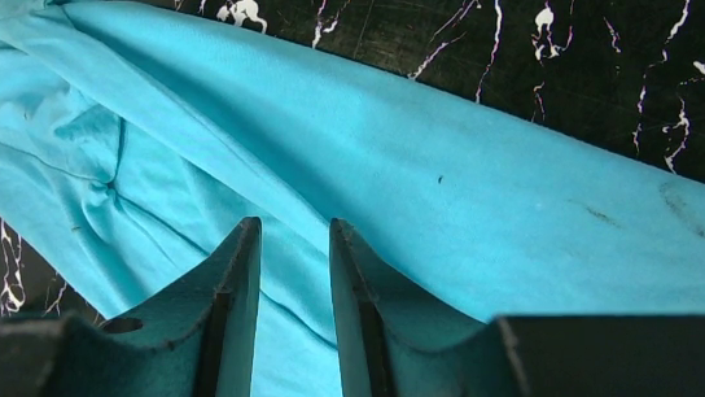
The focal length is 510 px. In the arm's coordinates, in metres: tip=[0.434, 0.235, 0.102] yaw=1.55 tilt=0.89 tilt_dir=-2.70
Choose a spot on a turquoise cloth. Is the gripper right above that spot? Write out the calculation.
Turquoise cloth: pixel (136, 157)
Spot straight below the gripper: (387, 191)
Offset right in the picture ≈ -0.151 m
Offset up in the picture ≈ 0.009 m
Picture right, in the arm's axes = (cos(yaw), sin(yaw)) = (cos(1.55), sin(1.55)) = (0.021, 1.000)
Picture up, in the arm's axes = (-sin(yaw), cos(yaw)) = (-1.000, 0.021)
Move = offset right × picture right + offset up × picture up = -0.151 × (0.021, 1.000) + 0.009 × (-1.000, 0.021) = (-0.012, -0.151) m
New position = tip + move = (0.434, 0.235) + (-0.012, -0.151) = (0.422, 0.084) m
Distance to move = √((-0.012)² + (-0.151)²) = 0.151 m
Lined up (within 0.02 m)? 0.151 ≥ 0.02, so no
